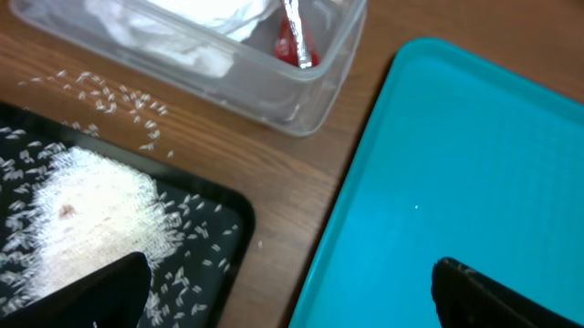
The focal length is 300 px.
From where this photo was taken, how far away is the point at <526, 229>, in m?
0.30m.
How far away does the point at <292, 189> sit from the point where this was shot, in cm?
27cm.
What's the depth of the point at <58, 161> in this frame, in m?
0.25m.
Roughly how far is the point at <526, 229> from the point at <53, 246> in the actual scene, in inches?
17in.
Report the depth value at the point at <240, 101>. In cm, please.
28cm.
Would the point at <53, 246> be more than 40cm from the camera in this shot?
No.
